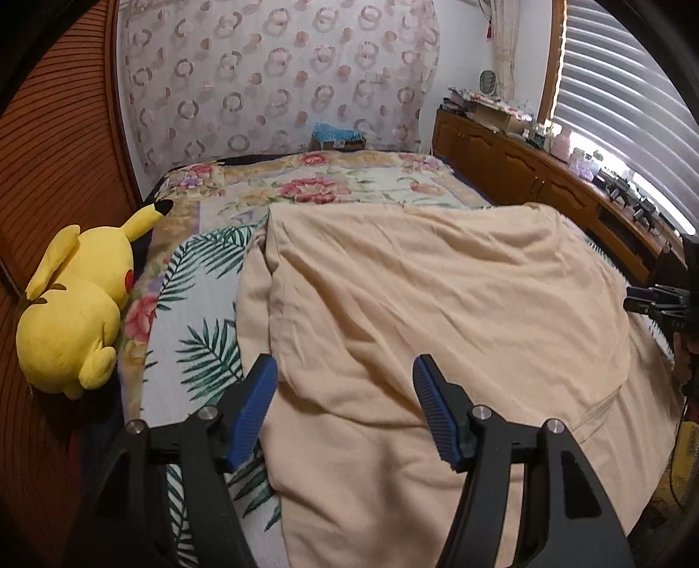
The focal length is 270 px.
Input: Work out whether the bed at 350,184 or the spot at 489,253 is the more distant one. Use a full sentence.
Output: Comparing the spot at 489,253 and the bed at 350,184, the more distant object is the bed at 350,184.
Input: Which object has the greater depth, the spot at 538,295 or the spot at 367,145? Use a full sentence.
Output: Looking at the spot at 538,295 and the spot at 367,145, the one further back is the spot at 367,145.
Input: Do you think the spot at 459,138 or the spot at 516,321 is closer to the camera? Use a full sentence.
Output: Between the spot at 516,321 and the spot at 459,138, the nearer to the camera turns out to be the spot at 516,321.
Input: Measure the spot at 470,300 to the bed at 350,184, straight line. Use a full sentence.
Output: Measured point to point, the spot at 470,300 and the bed at 350,184 are 91.1 cm apart.
